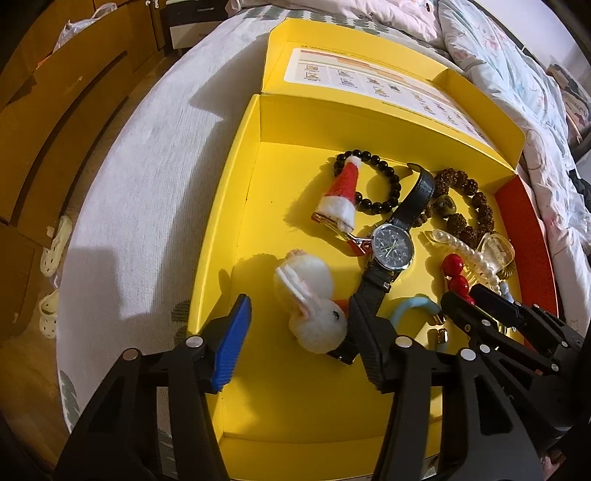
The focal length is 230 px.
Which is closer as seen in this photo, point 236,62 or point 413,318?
point 413,318

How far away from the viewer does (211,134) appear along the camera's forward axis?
0.602 feet

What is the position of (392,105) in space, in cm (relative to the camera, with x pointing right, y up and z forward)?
(9.1, 12.9, 17.7)

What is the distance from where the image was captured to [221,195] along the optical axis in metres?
0.115

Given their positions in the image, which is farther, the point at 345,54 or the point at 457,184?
the point at 345,54

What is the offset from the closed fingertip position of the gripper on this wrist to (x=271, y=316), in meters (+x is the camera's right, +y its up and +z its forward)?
(-0.016, -0.014, 0.012)

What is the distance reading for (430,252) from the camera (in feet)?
0.563

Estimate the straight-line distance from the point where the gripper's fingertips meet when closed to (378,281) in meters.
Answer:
0.060

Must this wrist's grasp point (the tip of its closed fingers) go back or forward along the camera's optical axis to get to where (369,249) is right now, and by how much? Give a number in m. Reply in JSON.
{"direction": "forward", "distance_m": 0.030}

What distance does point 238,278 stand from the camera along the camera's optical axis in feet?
0.493

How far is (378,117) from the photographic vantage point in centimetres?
17.0

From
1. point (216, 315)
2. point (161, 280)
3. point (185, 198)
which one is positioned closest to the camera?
point (216, 315)

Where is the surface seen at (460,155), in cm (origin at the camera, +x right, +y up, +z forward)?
(17.7, 9.3, 18.7)

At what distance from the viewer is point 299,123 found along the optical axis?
7.22 inches

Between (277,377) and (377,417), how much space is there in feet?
0.260

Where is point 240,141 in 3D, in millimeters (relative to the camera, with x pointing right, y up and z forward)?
(-36, 63, 132)

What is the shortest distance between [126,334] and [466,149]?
1.149ft

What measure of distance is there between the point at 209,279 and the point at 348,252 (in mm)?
102

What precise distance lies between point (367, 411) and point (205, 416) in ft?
0.414

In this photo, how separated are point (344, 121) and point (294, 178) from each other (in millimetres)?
69

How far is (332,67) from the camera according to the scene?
214 mm

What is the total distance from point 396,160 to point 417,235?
0.085m

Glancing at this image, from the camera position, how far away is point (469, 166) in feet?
0.646

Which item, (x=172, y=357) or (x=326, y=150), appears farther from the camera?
(x=326, y=150)

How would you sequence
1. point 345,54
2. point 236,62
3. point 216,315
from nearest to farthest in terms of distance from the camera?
point 216,315 < point 236,62 < point 345,54

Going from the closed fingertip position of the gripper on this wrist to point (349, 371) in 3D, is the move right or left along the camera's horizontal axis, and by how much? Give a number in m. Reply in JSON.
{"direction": "right", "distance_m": 0.035}

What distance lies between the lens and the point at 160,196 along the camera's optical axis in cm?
15.9
